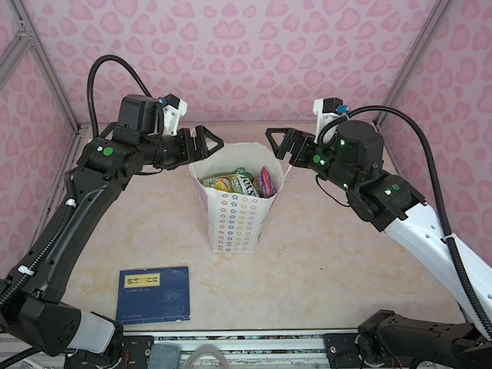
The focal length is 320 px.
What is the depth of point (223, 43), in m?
1.011
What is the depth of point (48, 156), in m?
1.086
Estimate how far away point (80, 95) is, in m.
1.159
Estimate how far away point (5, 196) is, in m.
0.871
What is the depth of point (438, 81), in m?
0.967
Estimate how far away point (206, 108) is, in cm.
122.1
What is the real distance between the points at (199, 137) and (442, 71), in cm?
82.3
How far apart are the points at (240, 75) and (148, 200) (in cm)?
52.6
